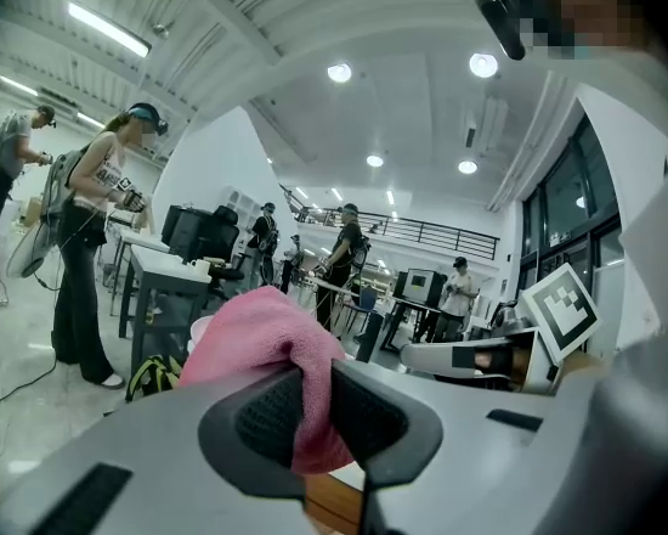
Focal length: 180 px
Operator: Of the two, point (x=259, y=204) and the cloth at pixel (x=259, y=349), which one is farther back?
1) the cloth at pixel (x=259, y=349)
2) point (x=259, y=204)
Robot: 2
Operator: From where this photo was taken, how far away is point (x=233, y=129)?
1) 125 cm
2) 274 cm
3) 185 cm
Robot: 2
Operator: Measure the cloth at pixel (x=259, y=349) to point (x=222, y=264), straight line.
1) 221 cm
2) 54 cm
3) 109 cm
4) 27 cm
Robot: 1
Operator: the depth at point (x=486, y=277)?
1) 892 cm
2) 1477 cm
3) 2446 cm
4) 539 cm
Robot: 4
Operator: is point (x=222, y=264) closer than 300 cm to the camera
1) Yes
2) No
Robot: 1
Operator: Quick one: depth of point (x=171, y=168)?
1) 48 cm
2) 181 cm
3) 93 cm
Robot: 2
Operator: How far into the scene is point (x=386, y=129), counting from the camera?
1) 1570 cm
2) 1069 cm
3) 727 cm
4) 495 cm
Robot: 4
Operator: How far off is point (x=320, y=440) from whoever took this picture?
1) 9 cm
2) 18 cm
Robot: 1
